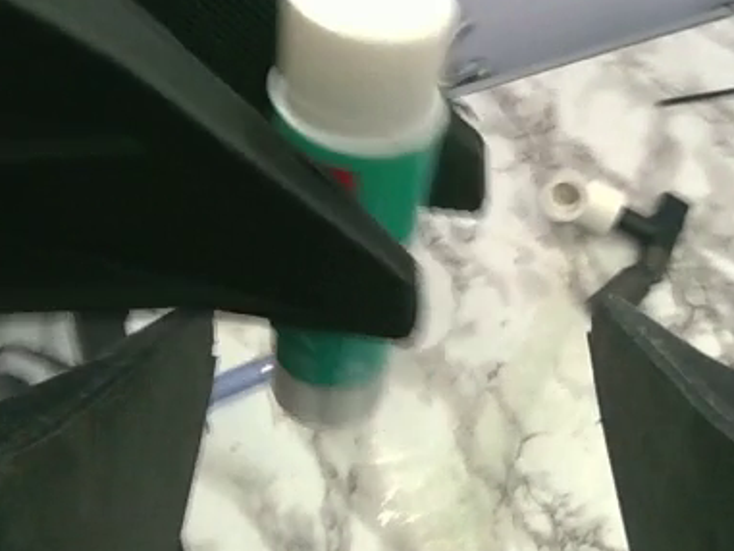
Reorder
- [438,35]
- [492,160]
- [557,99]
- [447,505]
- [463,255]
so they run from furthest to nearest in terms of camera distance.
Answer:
[557,99], [492,160], [463,255], [447,505], [438,35]

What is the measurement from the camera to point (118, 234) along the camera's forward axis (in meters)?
0.092

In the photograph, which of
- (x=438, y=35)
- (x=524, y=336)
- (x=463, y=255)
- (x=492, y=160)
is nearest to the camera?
(x=438, y=35)

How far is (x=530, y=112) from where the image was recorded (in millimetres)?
638

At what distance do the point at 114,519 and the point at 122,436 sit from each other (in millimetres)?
10

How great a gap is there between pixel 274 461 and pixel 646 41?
515 mm

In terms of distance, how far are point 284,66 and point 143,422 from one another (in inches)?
2.29

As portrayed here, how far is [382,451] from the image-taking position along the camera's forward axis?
476 mm

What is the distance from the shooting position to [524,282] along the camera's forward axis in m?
0.541

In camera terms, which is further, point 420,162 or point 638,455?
point 638,455

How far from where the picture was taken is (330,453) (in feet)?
1.564

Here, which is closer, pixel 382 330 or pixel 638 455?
pixel 382 330

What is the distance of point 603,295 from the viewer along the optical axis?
1.637 feet

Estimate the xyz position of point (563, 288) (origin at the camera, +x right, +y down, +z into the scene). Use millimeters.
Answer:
(142, 9, 537)

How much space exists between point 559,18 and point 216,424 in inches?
19.10

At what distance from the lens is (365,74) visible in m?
0.073

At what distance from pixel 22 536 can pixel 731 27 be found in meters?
0.780

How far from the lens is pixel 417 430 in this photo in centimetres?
48.3

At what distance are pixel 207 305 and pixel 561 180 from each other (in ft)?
1.529

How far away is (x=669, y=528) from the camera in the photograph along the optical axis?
0.100 m

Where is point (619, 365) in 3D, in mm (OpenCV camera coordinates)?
(43, 15, 126)

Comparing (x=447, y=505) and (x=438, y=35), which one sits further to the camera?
(x=447, y=505)

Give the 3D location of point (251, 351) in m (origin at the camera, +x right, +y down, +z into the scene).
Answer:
(-0.076, 0.050, 0.518)
